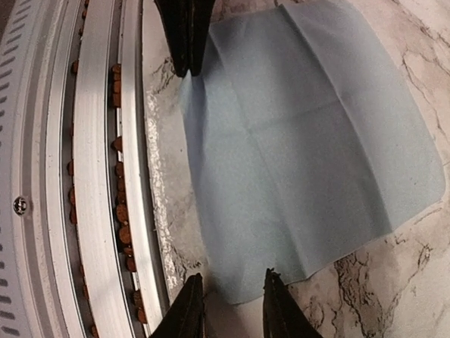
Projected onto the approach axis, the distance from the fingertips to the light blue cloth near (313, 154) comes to 1.7 inches.
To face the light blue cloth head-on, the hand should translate 1.5 inches to the right and 1.5 inches up.
